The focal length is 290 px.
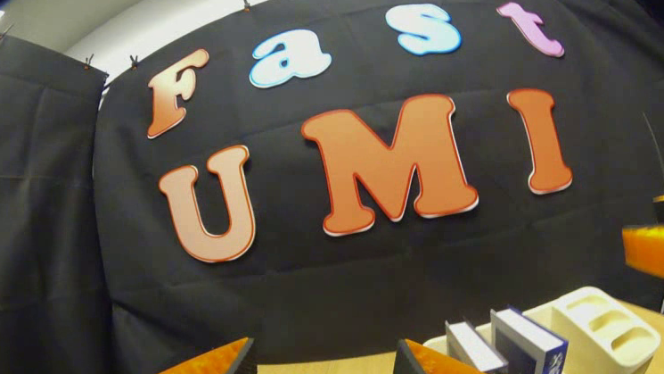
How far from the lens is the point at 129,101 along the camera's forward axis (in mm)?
861

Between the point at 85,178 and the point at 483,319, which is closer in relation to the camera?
the point at 483,319

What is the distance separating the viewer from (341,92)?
28.11 inches

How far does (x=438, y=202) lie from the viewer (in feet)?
2.095

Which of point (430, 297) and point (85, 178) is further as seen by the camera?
point (85, 178)

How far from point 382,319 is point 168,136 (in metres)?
0.885

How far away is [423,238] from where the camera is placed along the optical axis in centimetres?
64.7

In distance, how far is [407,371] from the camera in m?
0.105

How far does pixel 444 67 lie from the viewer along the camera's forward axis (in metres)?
0.669

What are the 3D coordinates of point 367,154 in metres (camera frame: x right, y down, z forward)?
(0.085, -0.088, 0.675)

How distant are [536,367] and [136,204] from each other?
107.9 centimetres

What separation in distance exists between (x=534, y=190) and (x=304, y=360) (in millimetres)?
818

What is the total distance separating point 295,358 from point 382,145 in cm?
70.7

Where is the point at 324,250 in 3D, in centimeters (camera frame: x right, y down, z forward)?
(-1.7, 17.5, 67.9)

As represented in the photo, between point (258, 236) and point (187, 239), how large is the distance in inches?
9.05

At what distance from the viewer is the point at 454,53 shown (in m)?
0.668

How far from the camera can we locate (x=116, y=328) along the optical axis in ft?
2.299

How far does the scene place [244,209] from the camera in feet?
2.357

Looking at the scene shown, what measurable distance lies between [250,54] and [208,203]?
0.534m

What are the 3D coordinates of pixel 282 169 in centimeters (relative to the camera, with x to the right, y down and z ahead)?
(-12.6, -5.3, 71.5)

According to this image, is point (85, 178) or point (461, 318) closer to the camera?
point (461, 318)
